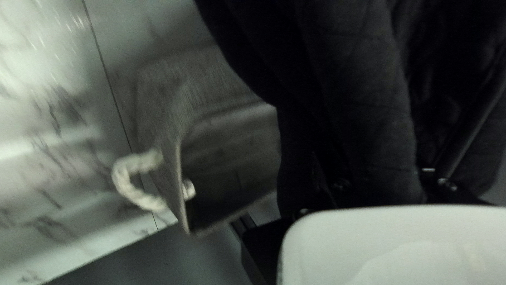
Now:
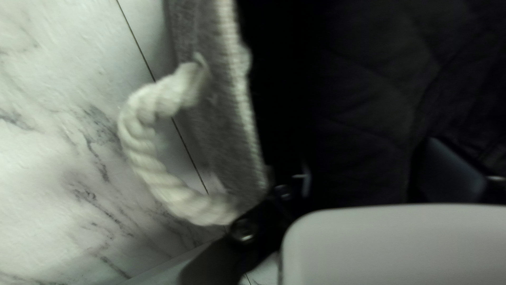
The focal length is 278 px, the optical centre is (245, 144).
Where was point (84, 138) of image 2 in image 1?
[49, 106]
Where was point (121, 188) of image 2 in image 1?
[68, 141]
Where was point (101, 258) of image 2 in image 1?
[41, 191]
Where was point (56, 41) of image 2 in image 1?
[43, 43]
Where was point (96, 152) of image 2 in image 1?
[55, 116]
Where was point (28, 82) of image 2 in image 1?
[16, 66]
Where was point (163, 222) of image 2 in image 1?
[96, 169]
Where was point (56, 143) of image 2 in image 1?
[27, 107]
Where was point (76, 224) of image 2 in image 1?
[27, 165]
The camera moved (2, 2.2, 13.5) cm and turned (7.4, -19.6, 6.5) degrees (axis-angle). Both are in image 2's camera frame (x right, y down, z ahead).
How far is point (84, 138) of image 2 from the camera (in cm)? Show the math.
In image 1: (49, 106)
Lens distortion: small
Corrected for the turn = (49, 106) rotated by (-7.4, 19.6, -6.5) degrees = (167, 159)
Disparity in x = 167 − 84 = 83 px
Pixels from centre = 167 − 245 = -78 px
Depth = (focal length × move right − pixels from centre × move ahead) / disparity = (278 × 2 − (-78) × 13.5) / 83 = (556 − (-1053)) / 83 = 1609 / 83 = 19.4 cm
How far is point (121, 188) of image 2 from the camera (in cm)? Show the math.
In image 1: (68, 141)
Lens distortion: small
Corrected for the turn = (68, 141) rotated by (-7.4, 19.6, -6.5) degrees = (183, 188)
Disparity in x = 183 − 121 = 62 px
Pixels from centre = 183 − 245 = -62 px
Depth = (focal length × move right − pixels from centre × move ahead) / disparity = (278 × 2 − (-62) × 13.5) / 62 = (556 − (-837)) / 62 = 1393 / 62 = 22.5 cm
